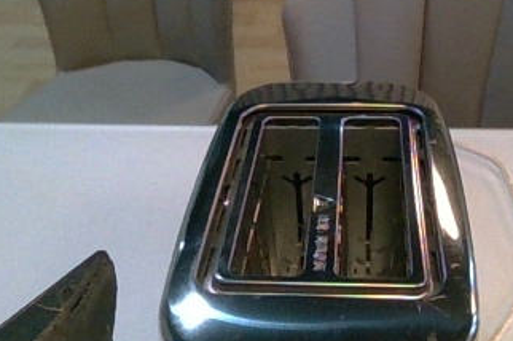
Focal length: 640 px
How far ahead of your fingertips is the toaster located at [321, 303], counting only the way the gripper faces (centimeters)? 13.7 cm.
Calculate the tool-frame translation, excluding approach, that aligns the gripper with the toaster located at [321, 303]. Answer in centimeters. 1.0 cm left / 14.1 cm down.
